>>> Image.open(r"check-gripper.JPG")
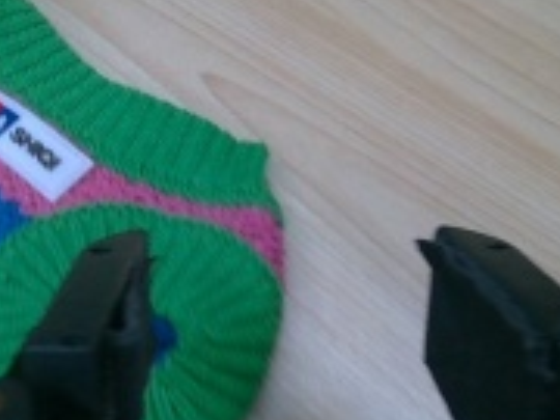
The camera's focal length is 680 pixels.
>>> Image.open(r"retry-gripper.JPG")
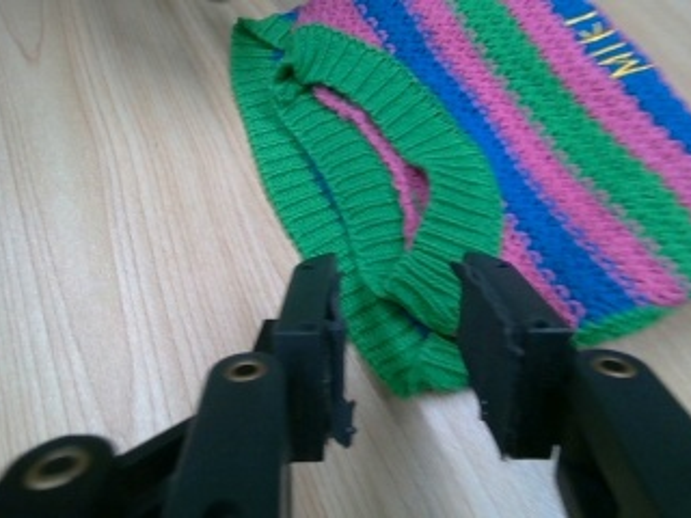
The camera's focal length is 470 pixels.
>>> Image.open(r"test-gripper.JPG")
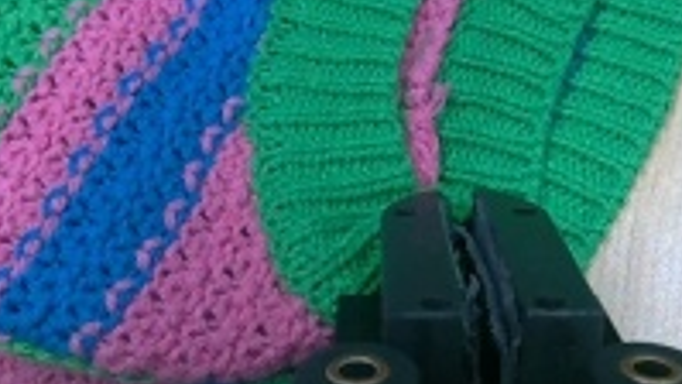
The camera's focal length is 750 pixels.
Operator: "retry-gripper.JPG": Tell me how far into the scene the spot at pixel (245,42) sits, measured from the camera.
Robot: 18.1 centimetres
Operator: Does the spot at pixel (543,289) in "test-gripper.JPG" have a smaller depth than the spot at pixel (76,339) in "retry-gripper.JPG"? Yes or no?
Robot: yes
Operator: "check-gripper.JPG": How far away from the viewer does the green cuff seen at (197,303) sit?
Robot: 14.5 centimetres
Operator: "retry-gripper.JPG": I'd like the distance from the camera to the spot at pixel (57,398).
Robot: 12.3 centimetres
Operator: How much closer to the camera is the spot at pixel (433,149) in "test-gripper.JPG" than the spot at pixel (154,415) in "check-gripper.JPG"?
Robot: 2.9 centimetres
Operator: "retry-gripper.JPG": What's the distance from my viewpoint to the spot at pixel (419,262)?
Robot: 12.0 centimetres
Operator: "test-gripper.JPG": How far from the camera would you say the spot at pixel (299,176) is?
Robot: 10.2 centimetres
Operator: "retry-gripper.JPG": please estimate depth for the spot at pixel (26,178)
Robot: 15.3 centimetres
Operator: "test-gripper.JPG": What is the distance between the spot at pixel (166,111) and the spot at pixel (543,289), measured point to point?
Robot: 5.6 centimetres
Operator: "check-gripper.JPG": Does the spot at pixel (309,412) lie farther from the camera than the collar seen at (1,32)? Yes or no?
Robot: no
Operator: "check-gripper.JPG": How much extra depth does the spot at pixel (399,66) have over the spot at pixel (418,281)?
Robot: 3.4 centimetres
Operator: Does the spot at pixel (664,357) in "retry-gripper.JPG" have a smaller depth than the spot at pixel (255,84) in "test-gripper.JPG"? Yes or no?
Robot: no
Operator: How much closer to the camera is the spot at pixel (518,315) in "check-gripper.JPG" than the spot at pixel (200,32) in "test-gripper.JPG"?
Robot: 3.3 centimetres
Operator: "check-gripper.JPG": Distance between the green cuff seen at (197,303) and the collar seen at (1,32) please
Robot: 9.9 centimetres
